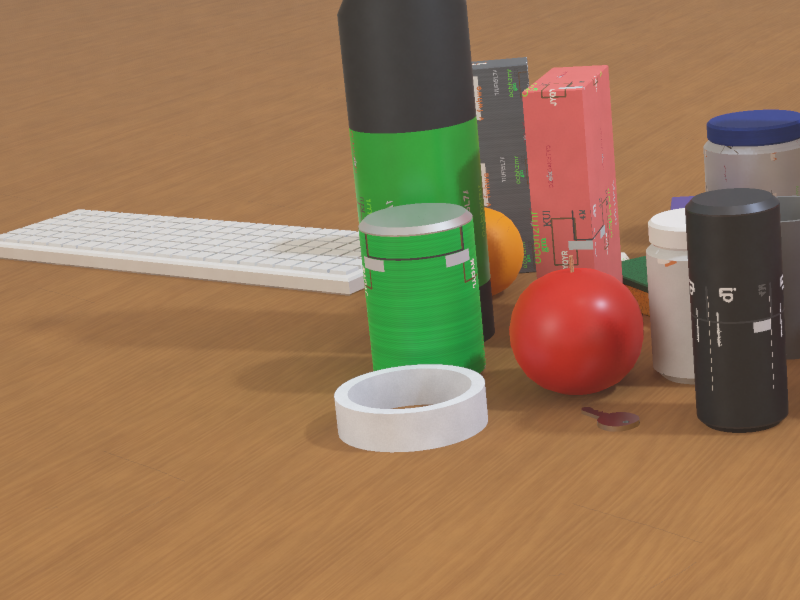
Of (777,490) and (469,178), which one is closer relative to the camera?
(777,490)

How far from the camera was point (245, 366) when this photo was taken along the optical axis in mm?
1277

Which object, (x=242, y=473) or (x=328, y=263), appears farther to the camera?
(x=328, y=263)

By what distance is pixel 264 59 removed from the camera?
9.193 feet

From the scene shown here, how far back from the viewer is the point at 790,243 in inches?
45.15

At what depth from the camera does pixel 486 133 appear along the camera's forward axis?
141.7cm

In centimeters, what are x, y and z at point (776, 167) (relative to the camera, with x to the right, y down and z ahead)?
(29.1, -10.2, 142.0)

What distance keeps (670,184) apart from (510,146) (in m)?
0.326

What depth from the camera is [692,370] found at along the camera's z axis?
1.139 meters

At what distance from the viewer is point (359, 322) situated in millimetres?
1356

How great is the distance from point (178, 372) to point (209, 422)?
11.9 cm

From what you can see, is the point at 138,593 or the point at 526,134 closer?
the point at 138,593

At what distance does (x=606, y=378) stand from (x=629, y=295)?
5.4 cm

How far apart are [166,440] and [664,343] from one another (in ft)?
1.036

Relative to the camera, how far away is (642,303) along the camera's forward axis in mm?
1299

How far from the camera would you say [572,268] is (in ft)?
3.732

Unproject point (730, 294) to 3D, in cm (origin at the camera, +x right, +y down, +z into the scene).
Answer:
(18.5, -0.3, 103.2)
